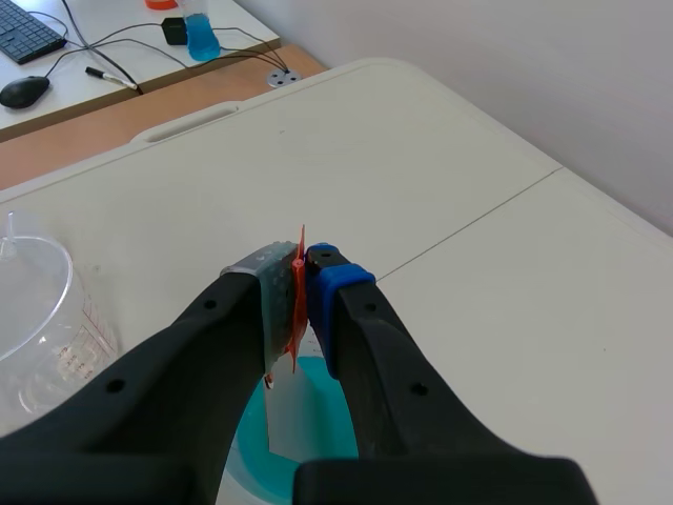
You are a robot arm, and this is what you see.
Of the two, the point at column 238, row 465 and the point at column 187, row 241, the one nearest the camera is the point at column 238, row 465.
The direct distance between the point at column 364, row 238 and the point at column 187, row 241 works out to 148 millimeters.
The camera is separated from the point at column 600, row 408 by 266 millimeters.
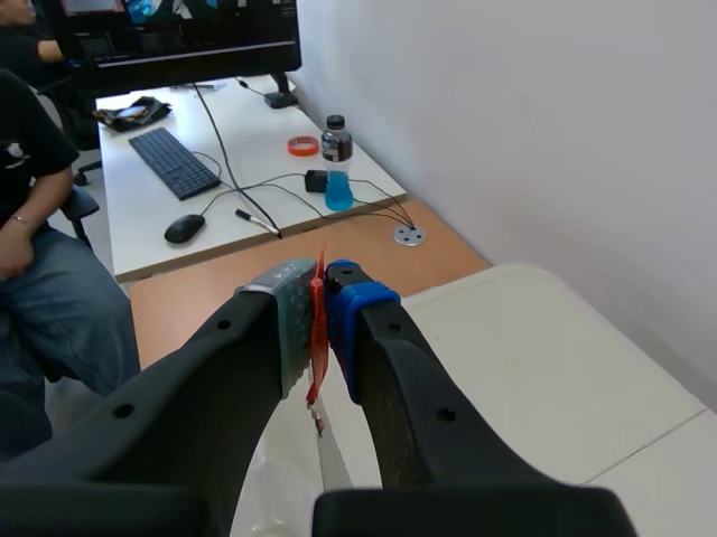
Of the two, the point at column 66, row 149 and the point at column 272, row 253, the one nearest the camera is the point at column 272, row 253.
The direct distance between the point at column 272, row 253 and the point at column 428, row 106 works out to 466 millimeters.
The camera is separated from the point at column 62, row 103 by 2076 millimeters.
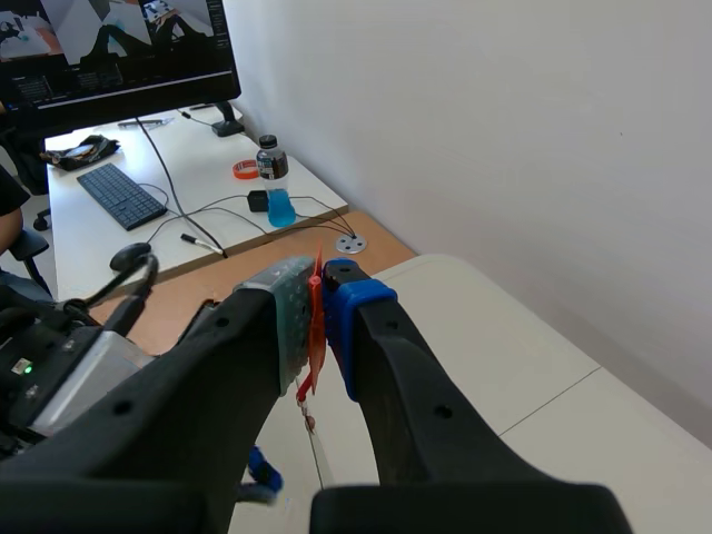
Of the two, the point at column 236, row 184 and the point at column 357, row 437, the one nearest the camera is the point at column 357, row 437.
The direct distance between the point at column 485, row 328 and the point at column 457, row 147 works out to 357 millimeters.
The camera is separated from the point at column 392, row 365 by 77 millimeters.
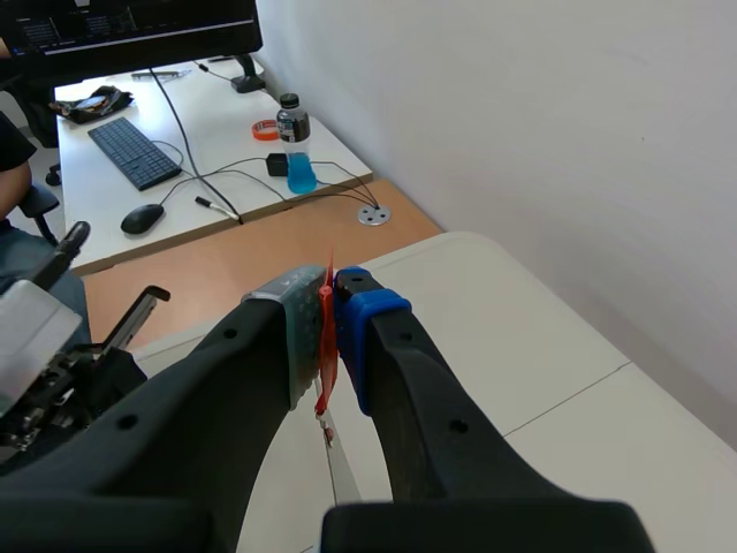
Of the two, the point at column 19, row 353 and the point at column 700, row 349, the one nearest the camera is the point at column 19, row 353.
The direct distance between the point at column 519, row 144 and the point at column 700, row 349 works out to 368 millimeters.
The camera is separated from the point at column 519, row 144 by 686 millimeters.
